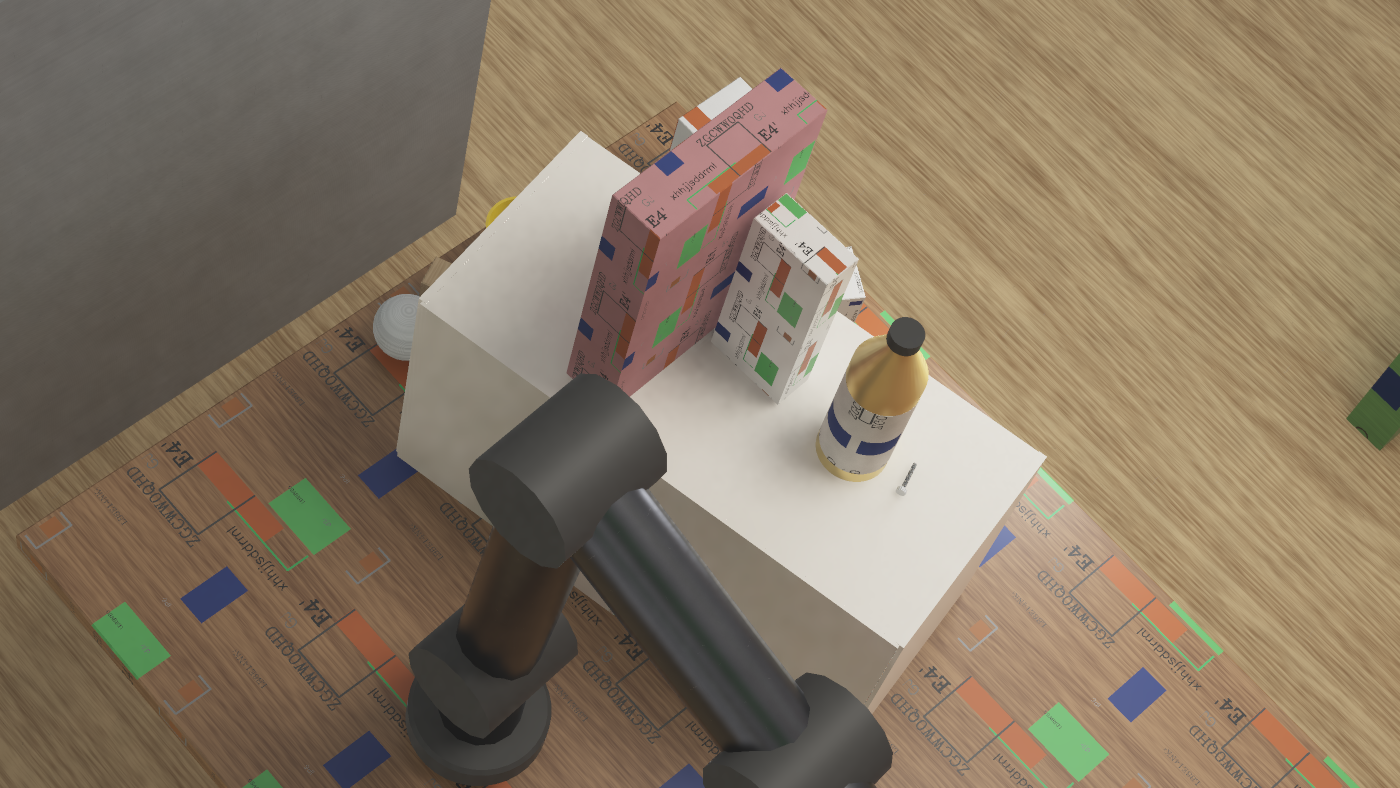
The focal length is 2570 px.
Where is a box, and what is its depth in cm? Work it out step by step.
Position in the image: (783, 298)
Edges: (733, 278), (832, 320)
Apparent size = √((832 - 733)² + (320 - 278)²) = 108 px
True size ≈ 9.4 cm
Distance from the camera = focal length × true size / apparent size = 2570 × 9.4 / 108 = 223.7 cm
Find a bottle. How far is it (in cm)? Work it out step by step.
Position in the image: (874, 402)
Edges: (841, 380), (911, 415)
Apparent size = √((911 - 841)² + (415 - 380)²) = 78 px
True size ≈ 6.6 cm
Distance from the camera = focal length × true size / apparent size = 2570 × 6.6 / 78 = 217.5 cm
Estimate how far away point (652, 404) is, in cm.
226.8
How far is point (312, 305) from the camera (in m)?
3.299
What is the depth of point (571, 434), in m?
1.891
